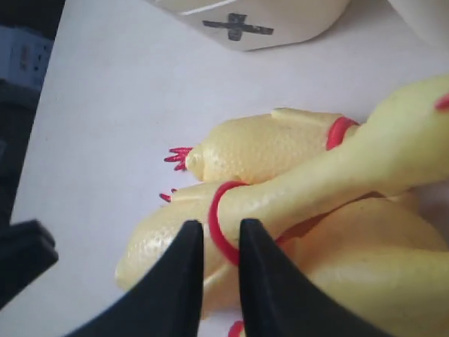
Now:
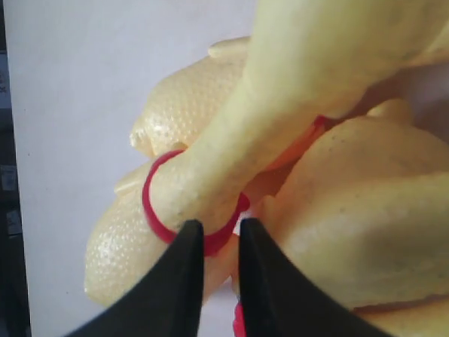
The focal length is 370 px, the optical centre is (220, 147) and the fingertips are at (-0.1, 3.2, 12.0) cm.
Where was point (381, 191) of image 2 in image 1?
[396, 253]
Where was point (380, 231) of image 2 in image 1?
[392, 282]
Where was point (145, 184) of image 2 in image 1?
[213, 200]
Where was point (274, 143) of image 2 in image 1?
[337, 200]
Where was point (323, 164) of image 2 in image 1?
[350, 225]
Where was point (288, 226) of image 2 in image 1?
[314, 264]
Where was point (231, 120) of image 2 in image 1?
[315, 175]
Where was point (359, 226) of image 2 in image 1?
[376, 275]
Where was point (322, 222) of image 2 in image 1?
[345, 266]
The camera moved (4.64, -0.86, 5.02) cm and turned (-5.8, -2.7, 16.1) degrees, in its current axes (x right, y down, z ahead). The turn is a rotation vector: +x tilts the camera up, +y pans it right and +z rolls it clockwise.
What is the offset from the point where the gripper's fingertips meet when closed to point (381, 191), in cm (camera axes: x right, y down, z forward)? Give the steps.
Match in image 1: (396, 253)
Lens distortion: small
Without the rotation = (396, 253) rotated by (5.8, 2.7, -16.1) degrees = (432, 161)
Parallax in x = 432 - 381 = 51 px
Pixels from centre = 432 - 220 = 212 px
Depth = (focal length * move right - pixels from centre * move ahead) / parallax = (370 * 4.64 - 212 * 5.02) / 51 = (1716.8 - 1064.24) / 51 = 652.56 / 51 = 12.8 cm
Right of the camera = (x - centre x) * depth / focal length = (381 - 220) * 12.8 / 370 = 5.6 cm
Down from the camera = (y - centre y) * depth / focal length = (191 - 147) * 12.8 / 370 = 1.5 cm
Offset = (right, down, depth) - fingertips = (5.6, 1.5, 12.8) - (-0.1, 3.2, 12.0) = (5.7, -1.7, 0.8) cm
Is that point where the fingertips would close? no
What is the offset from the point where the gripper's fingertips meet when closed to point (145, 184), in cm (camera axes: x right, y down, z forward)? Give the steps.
Match in image 1: (213, 200)
Lens distortion: small
Without the rotation = (213, 200) rotated by (5.8, 2.7, -16.1) degrees = (240, 160)
Parallax in x = 240 - 145 = 95 px
Pixels from centre = 240 - 220 = 20 px
Depth = (focal length * move right - pixels from centre * move ahead) / parallax = (370 * 4.64 - 20 * 5.02) / 95 = (1716.8 - 100.4) / 95 = 1616.4 / 95 = 17.0 cm
Right of the camera = (x - centre x) * depth / focal length = (145 - 220) * 17.0 / 370 = -3.4 cm
Down from the camera = (y - centre y) * depth / focal length = (184 - 147) * 17.0 / 370 = 1.7 cm
Offset = (right, down, depth) - fingertips = (-3.4, 1.7, 17.0) - (-0.1, 3.2, 12.0) = (-3.3, -1.5, 5.0) cm
Is that point where the fingertips would close? no
